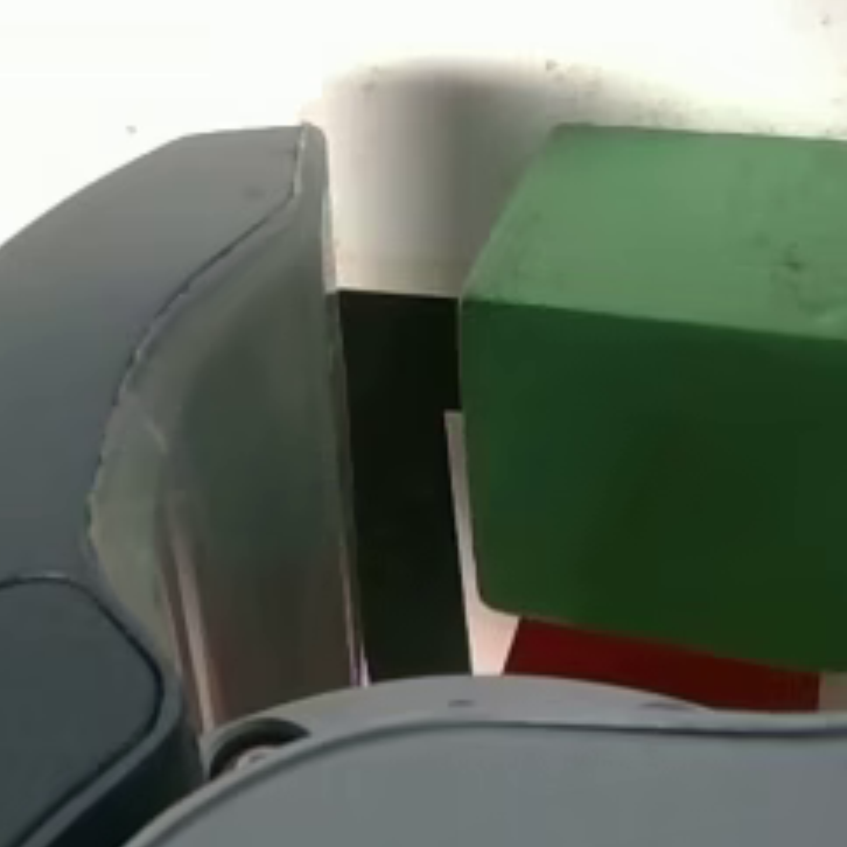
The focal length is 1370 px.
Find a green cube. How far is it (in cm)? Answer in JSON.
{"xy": [684, 302], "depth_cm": 12.6}
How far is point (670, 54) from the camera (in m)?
0.152
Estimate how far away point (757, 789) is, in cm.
5.7
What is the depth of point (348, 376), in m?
0.192
